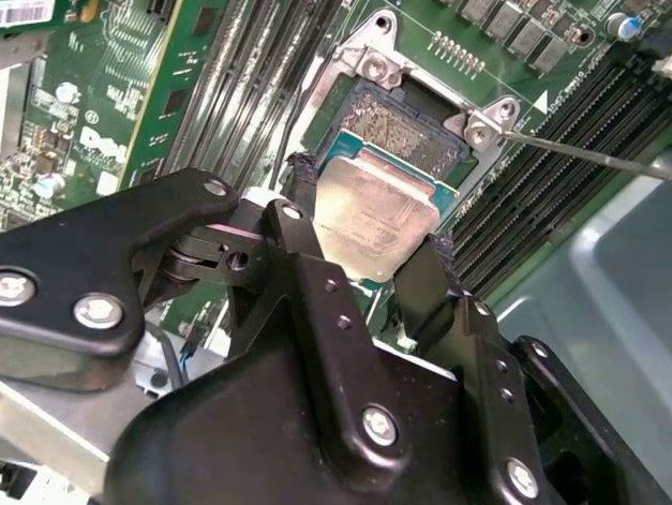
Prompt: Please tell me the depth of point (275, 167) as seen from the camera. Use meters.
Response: 0.176

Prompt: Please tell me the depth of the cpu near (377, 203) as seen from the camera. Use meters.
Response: 0.141

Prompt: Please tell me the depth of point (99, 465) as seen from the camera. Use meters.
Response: 0.055

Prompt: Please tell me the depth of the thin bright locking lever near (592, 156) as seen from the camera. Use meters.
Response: 0.118

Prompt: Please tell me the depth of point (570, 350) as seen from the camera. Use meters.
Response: 0.165

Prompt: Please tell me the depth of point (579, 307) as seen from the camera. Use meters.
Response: 0.171

